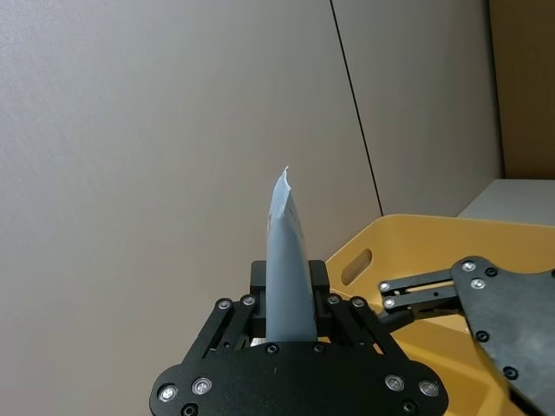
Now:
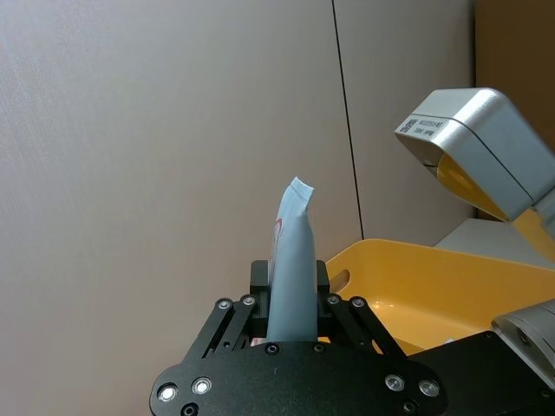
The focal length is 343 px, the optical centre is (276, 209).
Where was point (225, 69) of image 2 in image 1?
[213, 60]
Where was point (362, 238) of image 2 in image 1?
[381, 215]
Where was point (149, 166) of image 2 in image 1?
[148, 172]
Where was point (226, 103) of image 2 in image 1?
[220, 95]
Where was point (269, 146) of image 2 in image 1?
[270, 133]
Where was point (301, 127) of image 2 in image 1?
[303, 109]
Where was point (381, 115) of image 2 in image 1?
[388, 83]
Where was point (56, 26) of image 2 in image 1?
[32, 42]
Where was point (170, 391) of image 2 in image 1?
on the gripper
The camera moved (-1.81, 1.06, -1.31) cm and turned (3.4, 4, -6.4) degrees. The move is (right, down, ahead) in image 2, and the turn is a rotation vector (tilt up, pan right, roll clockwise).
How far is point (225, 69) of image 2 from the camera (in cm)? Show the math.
Match in image 1: (213, 60)
Lens distortion: small
Corrected for the turn = (213, 60) rotated by (-3.4, -4, 6.4) degrees = (206, 74)
Parallax in x = 206 − 225 = -19 px
Pixels from centre = 206 − 276 = -70 px
Depth = (focal length × move right − pixels from centre × move ahead) / parallax = (343 × (-1.81) − (-70) × (-1.31)) / (-19) = (-620.83 − 91.7) / (-19) = -712.53 / (-19) = 37.5 cm
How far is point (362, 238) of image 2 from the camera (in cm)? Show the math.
Match in image 1: (381, 215)
Lens distortion: small
Corrected for the turn = (381, 215) rotated by (-3.4, -4, 6.4) degrees = (353, 245)
Parallax in x = 353 − 362 = -9 px, too small to triangulate
Estimated depth ≈ 59.2 cm
